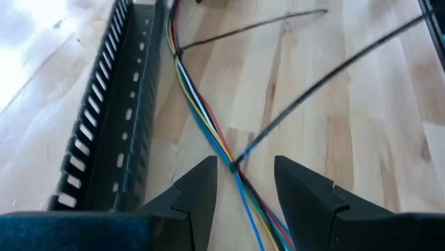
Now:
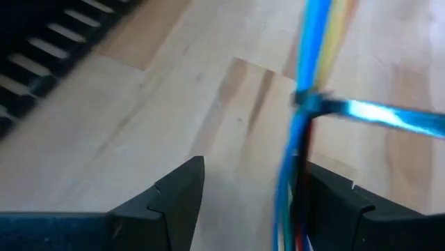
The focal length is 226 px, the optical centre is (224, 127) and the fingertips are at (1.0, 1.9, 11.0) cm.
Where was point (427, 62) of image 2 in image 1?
[348, 110]
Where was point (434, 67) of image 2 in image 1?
[352, 113]
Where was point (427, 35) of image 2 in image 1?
[347, 91]
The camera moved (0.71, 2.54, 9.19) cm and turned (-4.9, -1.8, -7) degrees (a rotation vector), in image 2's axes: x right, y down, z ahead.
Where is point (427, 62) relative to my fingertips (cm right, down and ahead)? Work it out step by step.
Match in image 1: (348, 110)
Lens distortion: small
Without the rotation = (348, 110) rotated by (4.9, 1.8, 7) degrees = (361, 106)
Disparity in x = 361 - 427 = -66 px
Pixels from centre = 361 - 224 = 137 px
Depth = (focal length · move right - pixels from centre · move ahead) / disparity = (226 · 0.71 - 137 · 9.19) / (-66) = (160.46 - 1259.03) / (-66) = -1098.57 / (-66) = 16.6 cm
Right of the camera ≈ 15.1 cm
Down from the camera ≈ -4.9 cm
From the fingertips = (right, down, depth) - fingertips = (15.1, -4.9, 16.6) - (1.0, 1.9, 11.0) = (14.1, -6.8, 5.6) cm
Between the fingers? no
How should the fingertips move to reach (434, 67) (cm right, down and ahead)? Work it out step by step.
Match in image 1: (352, 113)
Lens distortion: small
Without the rotation = (352, 113) rotated by (4.9, 1.8, 7) degrees = (364, 110)
Disparity in x = 364 - 434 = -70 px
Pixels from centre = 364 - 224 = 140 px
Depth = (focal length · move right - pixels from centre · move ahead) / disparity = (226 · 0.71 - 140 · 9.19) / (-70) = (160.46 - 1286.6) / (-70) = -1126.14 / (-70) = 16.1 cm
Right of the camera ≈ 15.2 cm
Down from the camera ≈ -4.3 cm
From the fingertips = (right, down, depth) - fingertips = (15.2, -4.3, 16.1) - (1.0, 1.9, 11.0) = (14.2, -6.2, 5.1) cm
Between the fingers? no
